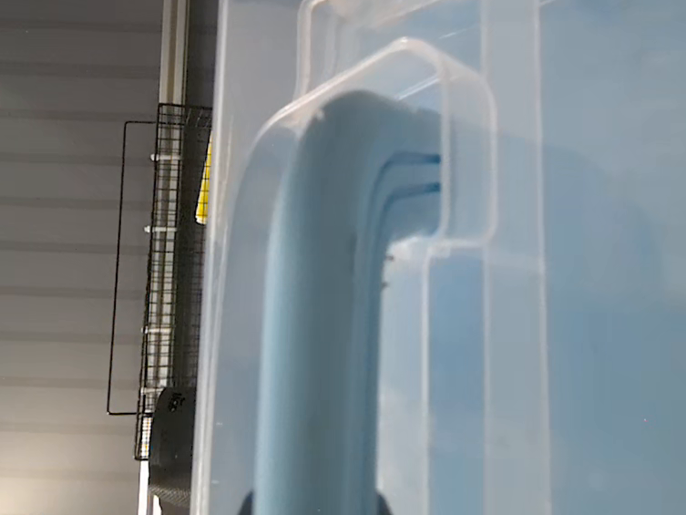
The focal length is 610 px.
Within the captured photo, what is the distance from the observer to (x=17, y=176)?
0.80m

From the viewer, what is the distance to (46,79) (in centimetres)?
79.7

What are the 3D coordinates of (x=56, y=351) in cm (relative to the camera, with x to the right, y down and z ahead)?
(-38.0, 11.2, 81.6)

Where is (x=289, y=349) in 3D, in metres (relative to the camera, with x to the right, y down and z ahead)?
(-0.006, 0.009, 0.071)

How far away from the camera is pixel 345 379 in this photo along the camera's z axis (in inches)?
2.72

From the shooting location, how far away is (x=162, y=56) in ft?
2.59

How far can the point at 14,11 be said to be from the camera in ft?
2.59

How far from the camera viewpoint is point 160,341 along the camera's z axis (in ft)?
2.62

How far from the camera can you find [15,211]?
80.5cm

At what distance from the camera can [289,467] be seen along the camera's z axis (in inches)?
2.71

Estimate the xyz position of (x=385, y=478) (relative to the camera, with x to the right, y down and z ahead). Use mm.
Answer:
(15, 72, 232)

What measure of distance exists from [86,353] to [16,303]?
11.2 cm

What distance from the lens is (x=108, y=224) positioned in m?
0.81

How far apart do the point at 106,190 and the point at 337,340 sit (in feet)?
2.65
